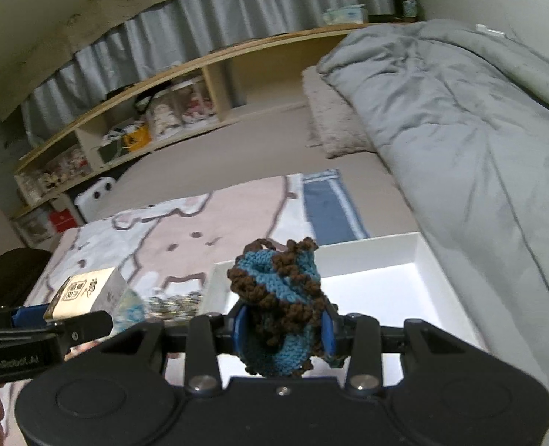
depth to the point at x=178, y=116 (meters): 1.112
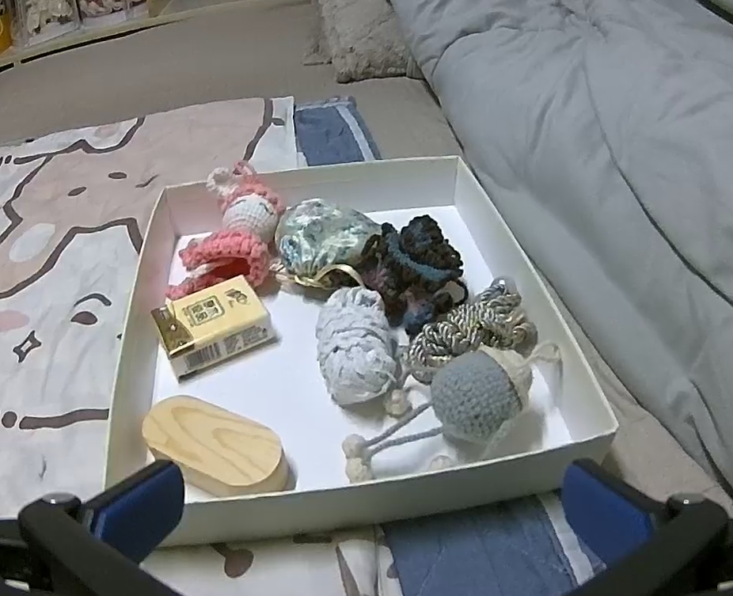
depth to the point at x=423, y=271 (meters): 0.387
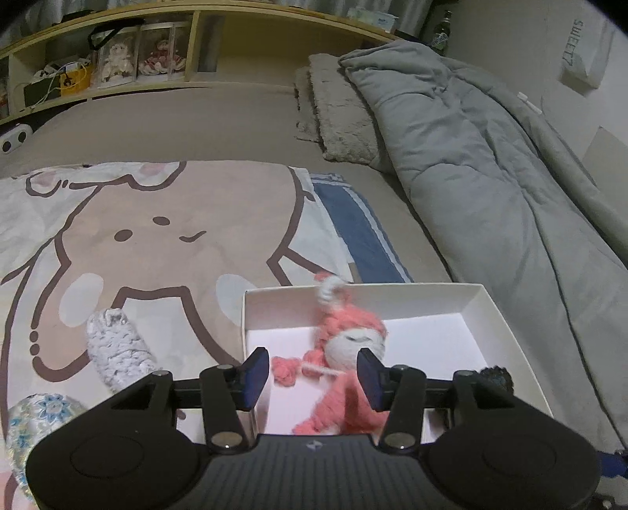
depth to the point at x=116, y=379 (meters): 0.168
